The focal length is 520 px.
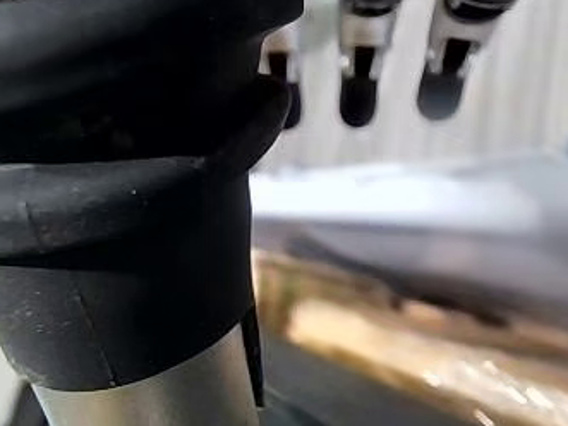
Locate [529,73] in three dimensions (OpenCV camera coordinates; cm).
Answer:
(33.5, -19.0, 69.0)

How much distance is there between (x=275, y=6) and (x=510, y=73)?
2.468ft

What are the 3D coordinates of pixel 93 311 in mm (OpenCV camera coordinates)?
(-22, 11, 61)

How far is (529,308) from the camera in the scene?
11.7 cm

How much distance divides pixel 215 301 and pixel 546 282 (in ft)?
0.254

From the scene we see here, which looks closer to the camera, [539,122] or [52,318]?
[52,318]

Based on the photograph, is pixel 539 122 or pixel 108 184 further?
pixel 539 122

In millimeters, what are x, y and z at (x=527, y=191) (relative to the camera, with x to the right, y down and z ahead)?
(51, -4, 108)

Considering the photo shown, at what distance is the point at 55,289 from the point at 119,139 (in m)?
0.018

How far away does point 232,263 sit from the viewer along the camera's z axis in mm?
66

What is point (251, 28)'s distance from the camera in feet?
0.189

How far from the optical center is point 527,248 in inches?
4.28

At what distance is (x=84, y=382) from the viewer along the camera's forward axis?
0.217 feet

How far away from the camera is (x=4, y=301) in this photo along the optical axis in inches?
2.38

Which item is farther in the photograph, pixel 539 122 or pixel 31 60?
pixel 539 122

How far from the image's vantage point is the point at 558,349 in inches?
4.66

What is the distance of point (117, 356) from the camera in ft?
0.212

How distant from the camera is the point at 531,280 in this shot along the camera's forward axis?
112 millimetres

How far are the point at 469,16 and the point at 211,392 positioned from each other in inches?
3.94

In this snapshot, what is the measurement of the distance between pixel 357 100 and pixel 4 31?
13.6cm
